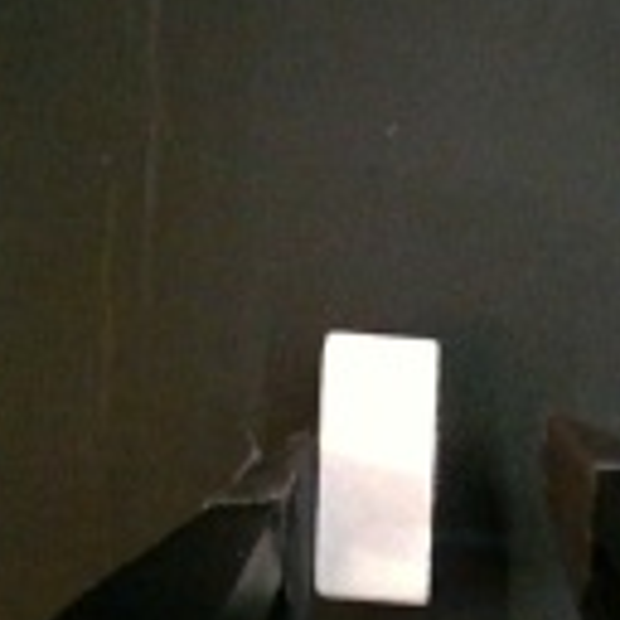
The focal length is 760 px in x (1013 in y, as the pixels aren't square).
**The point at <65, 438> to the counter near <65, 94>, how far?**
6.2 centimeters

**Depth to the counter near <65, 94>, please.**
19.2 centimeters

**Check whether the distance from the camera to the point at <418, 201> exceeds 10 centimeters.**
Yes

**Need depth of the point at <593, 16> from the camera.**
18.2 centimeters

